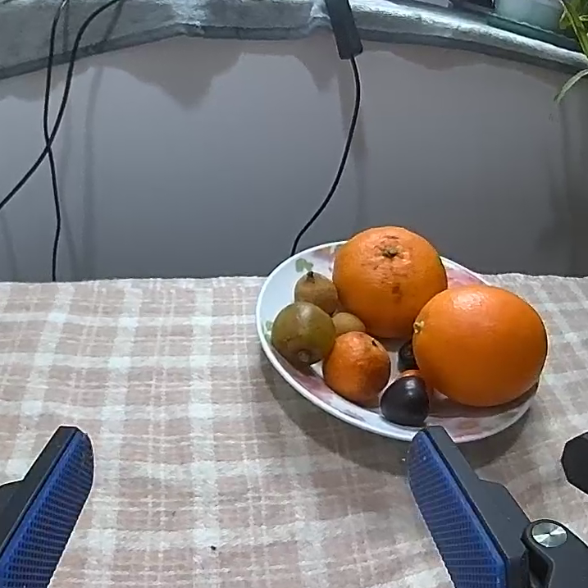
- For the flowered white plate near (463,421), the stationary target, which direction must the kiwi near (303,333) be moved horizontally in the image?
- Right
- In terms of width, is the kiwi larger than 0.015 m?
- Yep
